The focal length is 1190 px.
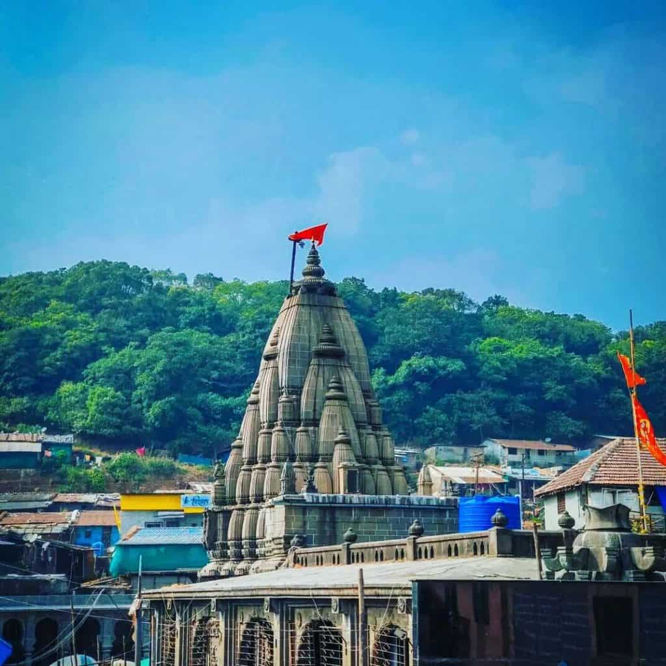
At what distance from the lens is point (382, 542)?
31.0 metres

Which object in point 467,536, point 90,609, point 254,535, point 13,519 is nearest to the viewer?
point 467,536

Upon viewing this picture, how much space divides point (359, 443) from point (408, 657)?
20764 mm

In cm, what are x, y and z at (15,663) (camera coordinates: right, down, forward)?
(-1463, 1523, 5512)

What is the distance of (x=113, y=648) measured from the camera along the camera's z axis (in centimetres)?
6000

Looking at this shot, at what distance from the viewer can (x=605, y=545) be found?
2200 cm

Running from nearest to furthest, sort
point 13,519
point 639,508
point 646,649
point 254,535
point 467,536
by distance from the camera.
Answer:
1. point 646,649
2. point 467,536
3. point 639,508
4. point 254,535
5. point 13,519

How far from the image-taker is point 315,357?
45094 mm

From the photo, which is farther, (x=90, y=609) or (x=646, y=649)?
(x=90, y=609)

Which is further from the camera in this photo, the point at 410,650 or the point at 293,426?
the point at 293,426

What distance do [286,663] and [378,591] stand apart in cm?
516

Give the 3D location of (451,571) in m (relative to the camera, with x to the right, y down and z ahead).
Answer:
(2.22, 4.47, 22.39)

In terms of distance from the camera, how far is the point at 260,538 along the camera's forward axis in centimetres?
4181

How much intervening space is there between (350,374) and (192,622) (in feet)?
47.1

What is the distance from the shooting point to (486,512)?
37.2 m

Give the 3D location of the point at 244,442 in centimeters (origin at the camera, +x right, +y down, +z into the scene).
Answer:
(-342, 422, 4600)

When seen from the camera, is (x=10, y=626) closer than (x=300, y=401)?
No

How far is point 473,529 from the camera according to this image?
37250 mm

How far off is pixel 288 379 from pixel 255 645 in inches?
655

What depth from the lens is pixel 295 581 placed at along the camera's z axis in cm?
2841

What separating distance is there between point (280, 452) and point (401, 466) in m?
4.86

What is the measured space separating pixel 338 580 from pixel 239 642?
497 centimetres

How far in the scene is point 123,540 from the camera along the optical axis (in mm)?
63906
